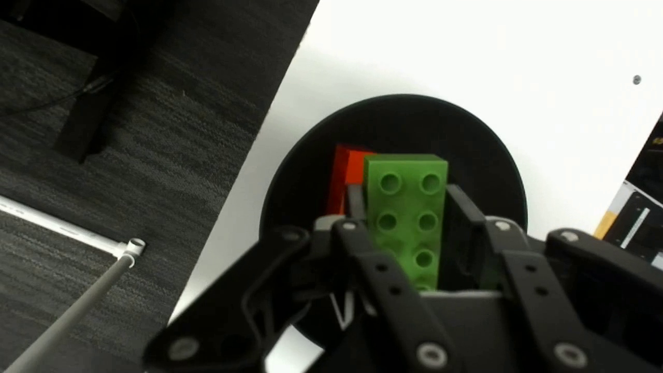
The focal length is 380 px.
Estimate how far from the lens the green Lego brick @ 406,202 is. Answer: ~6.5 inches
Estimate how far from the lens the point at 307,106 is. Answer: ~12.8 inches
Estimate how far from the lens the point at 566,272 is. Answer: ~4.5 inches
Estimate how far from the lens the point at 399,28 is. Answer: ~12.9 inches
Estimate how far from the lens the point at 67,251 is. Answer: ~43.0 inches
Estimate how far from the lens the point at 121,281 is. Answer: ~45.3 inches
